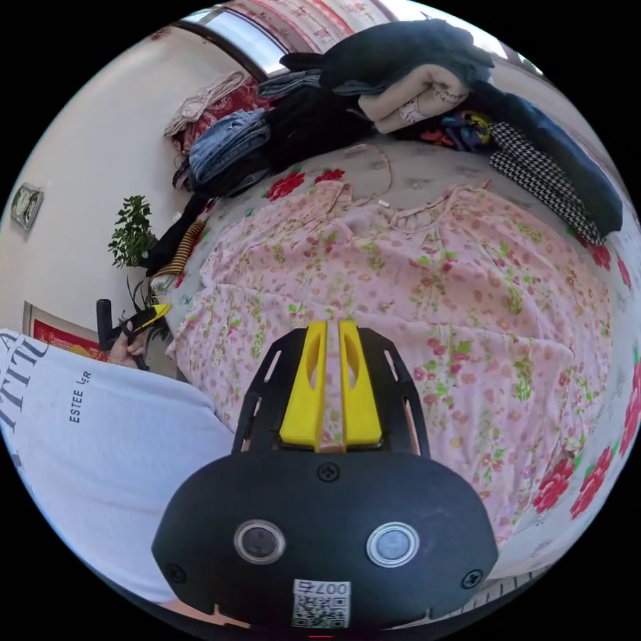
Q1. How far away does the spot at pixel column 279, row 298 sit from the point where this was shot, in centimeters?
A1. 30.8

Q2. Which one is closer to the lens, the spot at pixel column 191, row 294 or the spot at pixel column 183, row 257, in this image?
A2. spot at pixel column 191, row 294

Q3. which of the spot at pixel column 209, row 384 and the spot at pixel column 228, row 262 does the camera see from farther away
A3. spot at pixel column 228, row 262

Q4. Roughly how far is the spot at pixel column 209, row 384 from the spot at pixel column 279, row 298 in the actual scene, in centimeters?
A4. 23.2

Q5. Out of the spot at pixel column 218, row 289 and the spot at pixel column 284, row 275, which one is the farther away?
A5. spot at pixel column 218, row 289

